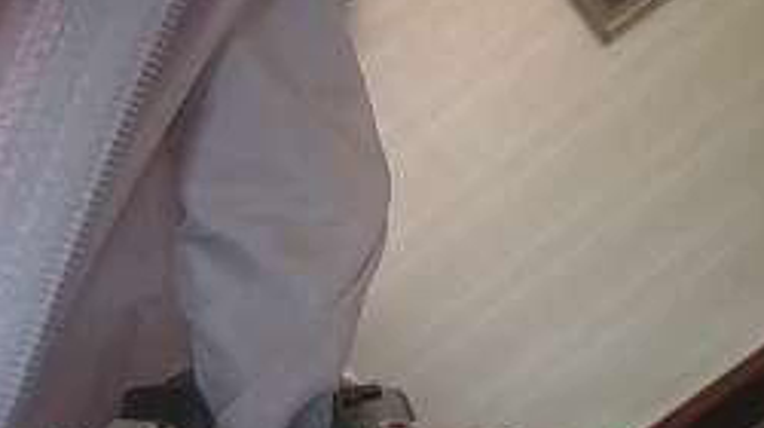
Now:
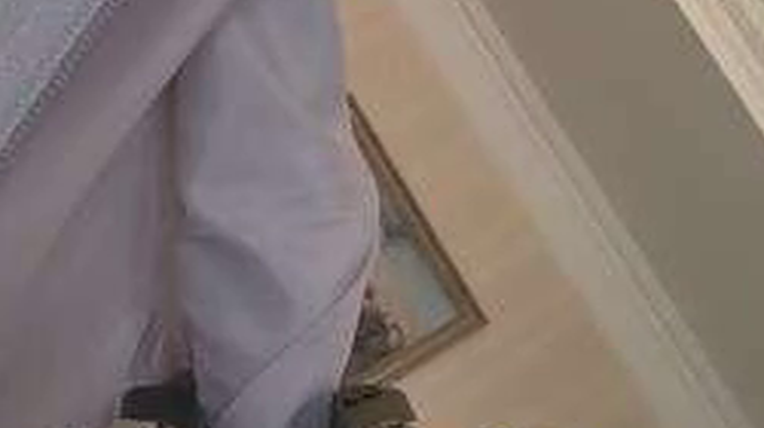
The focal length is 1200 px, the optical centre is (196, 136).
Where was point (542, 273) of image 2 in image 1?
out of view
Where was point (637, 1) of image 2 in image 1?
out of view
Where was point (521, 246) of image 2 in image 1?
out of view
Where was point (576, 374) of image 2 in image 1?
out of view
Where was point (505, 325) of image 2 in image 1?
out of view
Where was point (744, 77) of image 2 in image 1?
out of view
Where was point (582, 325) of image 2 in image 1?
out of view
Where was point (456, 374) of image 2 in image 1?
out of view
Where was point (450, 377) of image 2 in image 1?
out of view
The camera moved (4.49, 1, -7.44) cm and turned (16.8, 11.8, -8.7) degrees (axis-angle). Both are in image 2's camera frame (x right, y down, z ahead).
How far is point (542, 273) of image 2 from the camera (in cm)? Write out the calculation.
Same point in image 1: out of view, so can't triangulate
Depth by eye ≈ 367.8 cm
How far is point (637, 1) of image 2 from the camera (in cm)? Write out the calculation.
Same point in image 1: out of view, so can't triangulate
Depth by eye ≈ 296.0 cm
